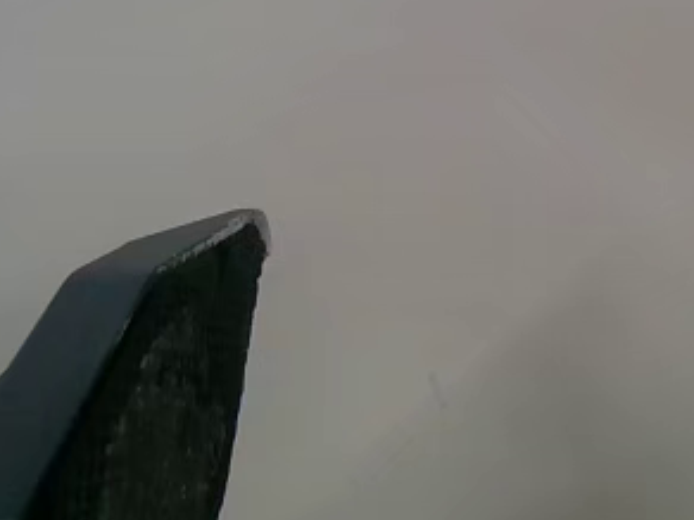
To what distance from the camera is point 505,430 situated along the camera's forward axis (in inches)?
6.11

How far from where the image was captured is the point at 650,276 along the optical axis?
176 millimetres

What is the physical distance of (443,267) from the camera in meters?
0.179

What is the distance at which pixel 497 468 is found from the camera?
0.495ft

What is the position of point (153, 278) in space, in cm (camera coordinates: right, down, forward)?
(-1.5, 0.1, 7.7)

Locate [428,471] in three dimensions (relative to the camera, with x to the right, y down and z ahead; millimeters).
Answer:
(13, 33, 151)

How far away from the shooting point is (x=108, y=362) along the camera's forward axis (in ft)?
0.226

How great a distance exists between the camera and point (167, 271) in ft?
0.260

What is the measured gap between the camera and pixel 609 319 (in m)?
0.169

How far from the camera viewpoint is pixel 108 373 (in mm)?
68

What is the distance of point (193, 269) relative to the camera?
3.34 inches

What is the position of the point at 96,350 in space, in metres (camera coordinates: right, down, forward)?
(-0.017, 0.006, 0.070)
